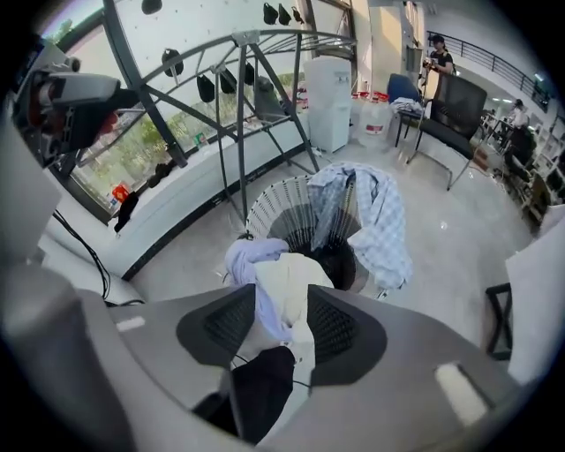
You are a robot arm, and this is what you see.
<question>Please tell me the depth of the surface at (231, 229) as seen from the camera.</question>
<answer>90.3 centimetres.</answer>
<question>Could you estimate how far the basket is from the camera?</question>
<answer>53.7 centimetres.</answer>
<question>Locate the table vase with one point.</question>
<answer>This photo doesn't show any table vase.</answer>
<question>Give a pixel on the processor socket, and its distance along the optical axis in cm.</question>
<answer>No processor socket in view, so I can't say.</answer>
